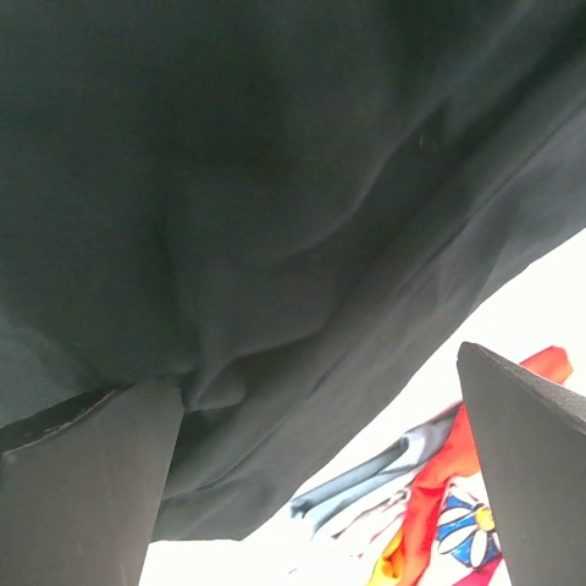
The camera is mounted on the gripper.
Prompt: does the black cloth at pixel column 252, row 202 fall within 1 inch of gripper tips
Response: nope

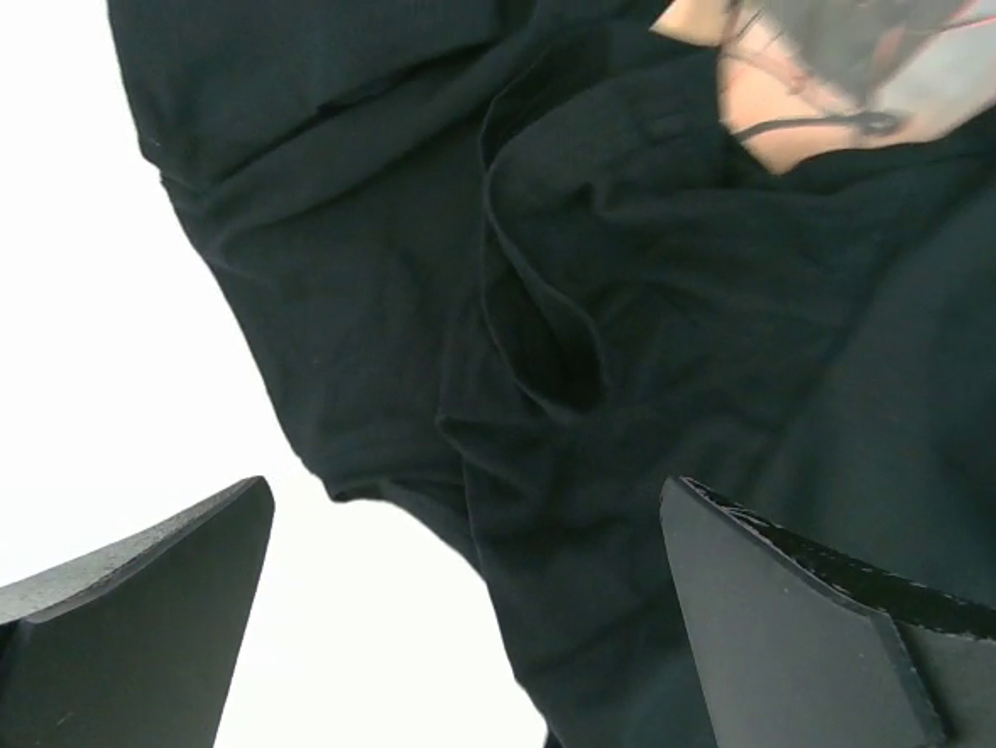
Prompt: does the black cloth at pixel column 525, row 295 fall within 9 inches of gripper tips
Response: yep

